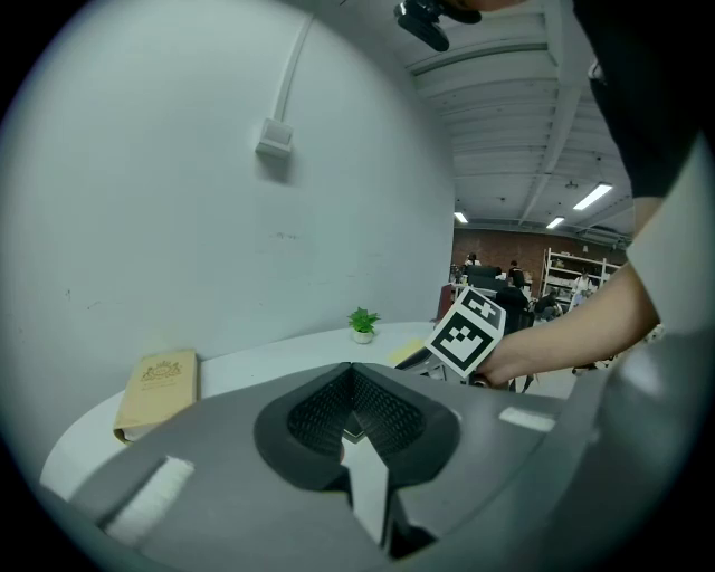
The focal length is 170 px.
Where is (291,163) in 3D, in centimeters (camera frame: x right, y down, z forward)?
(-17.9, -34.7, 41.3)

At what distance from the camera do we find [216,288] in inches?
13.50

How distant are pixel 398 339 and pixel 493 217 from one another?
5.512 m

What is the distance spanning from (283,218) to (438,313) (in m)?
1.787

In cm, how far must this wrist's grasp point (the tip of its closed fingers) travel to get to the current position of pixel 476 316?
13.4

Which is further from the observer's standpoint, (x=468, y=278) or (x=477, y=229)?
(x=477, y=229)

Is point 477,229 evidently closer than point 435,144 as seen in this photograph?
No

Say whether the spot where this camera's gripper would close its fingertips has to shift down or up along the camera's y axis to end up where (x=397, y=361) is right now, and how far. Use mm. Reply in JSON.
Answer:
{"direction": "down", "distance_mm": 156}

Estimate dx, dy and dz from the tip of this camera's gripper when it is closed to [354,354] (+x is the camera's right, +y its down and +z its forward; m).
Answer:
(-0.003, 0.147, 0.339)

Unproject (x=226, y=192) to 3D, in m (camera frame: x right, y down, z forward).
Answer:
(-0.301, -0.216, 0.316)

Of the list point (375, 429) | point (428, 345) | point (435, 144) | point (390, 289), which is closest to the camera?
point (375, 429)

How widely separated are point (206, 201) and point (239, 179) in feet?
0.323

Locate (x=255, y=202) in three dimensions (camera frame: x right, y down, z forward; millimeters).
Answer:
(-249, -206, 373)

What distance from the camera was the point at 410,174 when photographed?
0.892 meters

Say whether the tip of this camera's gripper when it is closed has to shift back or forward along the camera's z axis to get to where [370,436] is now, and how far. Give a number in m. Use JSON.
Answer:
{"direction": "back", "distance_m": 0.026}

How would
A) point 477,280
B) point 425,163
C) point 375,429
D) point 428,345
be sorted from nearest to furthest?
1. point 375,429
2. point 428,345
3. point 425,163
4. point 477,280

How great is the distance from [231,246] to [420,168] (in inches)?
47.47

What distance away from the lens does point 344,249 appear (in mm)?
622

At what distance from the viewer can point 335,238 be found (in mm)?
583

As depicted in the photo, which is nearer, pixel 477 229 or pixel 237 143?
pixel 237 143

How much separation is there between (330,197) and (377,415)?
59.1 cm

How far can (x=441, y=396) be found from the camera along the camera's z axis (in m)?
0.064

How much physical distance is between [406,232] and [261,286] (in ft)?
2.664

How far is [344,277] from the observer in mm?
645

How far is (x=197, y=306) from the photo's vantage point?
1.028ft

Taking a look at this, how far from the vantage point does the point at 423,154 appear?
3.264ft

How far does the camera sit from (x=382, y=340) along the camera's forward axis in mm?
535
